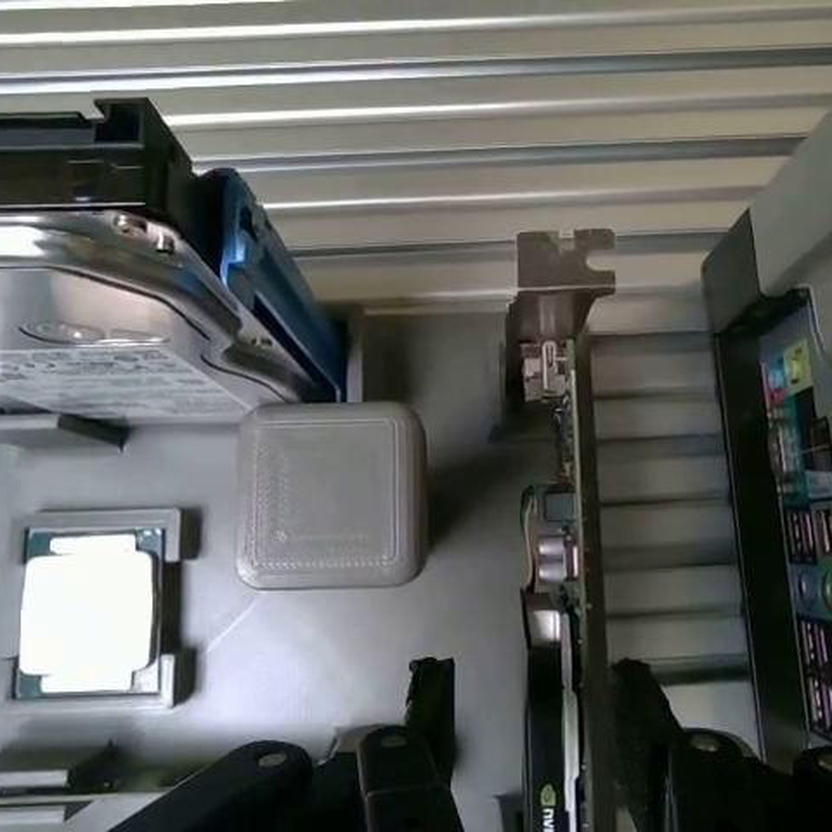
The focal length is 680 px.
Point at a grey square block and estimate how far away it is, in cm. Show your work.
Position in the image: (331, 494)
Edges: (238, 498), (425, 493)
Apparent span = √((425 − 238)² + (498 − 493)²) = 187 px
True span ≈ 2.9 cm
Depth = focal length × true span ÷ apparent span = 680 × 2.9 ÷ 187 = 10.5 cm
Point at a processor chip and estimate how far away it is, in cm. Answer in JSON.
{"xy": [87, 611], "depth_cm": 22.0}
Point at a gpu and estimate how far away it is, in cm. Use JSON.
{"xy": [559, 574], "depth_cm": 17.1}
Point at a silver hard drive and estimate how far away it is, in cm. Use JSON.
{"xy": [80, 311], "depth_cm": 12.8}
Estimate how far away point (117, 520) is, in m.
0.230
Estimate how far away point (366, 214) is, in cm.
26.9
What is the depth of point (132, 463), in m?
0.244
